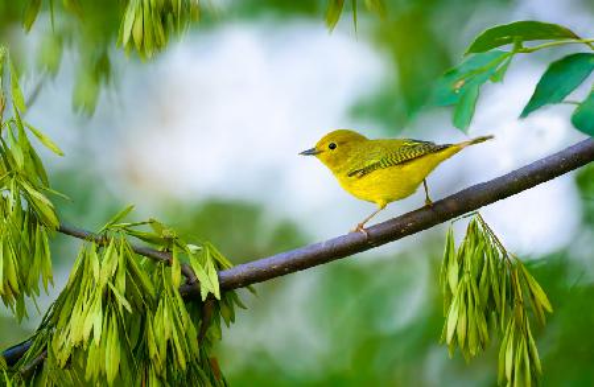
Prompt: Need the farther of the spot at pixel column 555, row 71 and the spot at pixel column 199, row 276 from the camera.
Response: the spot at pixel column 199, row 276

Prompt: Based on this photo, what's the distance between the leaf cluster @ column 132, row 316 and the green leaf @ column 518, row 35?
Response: approx. 31.8 cm

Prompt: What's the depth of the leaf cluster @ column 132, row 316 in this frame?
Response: approx. 103.2 cm

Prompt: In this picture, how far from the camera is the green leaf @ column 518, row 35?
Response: approx. 93.1 cm

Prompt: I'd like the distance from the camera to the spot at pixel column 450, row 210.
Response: approx. 104.4 cm

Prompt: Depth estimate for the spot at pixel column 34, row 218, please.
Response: approx. 101.3 cm

